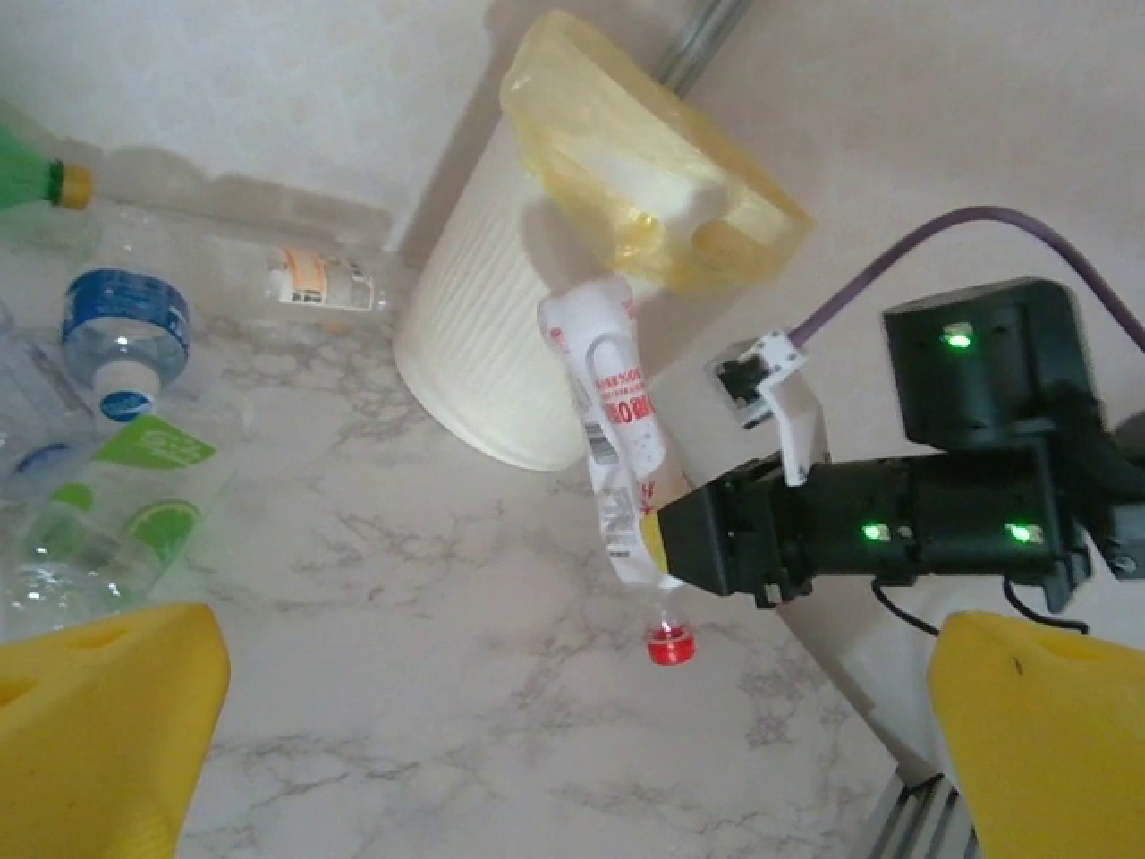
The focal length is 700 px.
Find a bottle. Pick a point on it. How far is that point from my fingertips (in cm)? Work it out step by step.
Where the fingertips would meet: at (577, 645), depth ≈ 9.5 cm
Bottle: at (81, 562), depth ≈ 29.4 cm
Ahead = object depth − fingertip depth = 29.4 − 9.5 = 19.9 cm
Right of the fingertips ≈ -20.8 cm
Down from the fingertips ≈ 2.8 cm
Distance = √(ahead² + right² + down²) = √(19.9² + (-20.8)² + 2.8²) = 28.9 cm
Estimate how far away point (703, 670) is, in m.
0.572
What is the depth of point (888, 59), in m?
0.679
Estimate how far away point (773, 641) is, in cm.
66.5
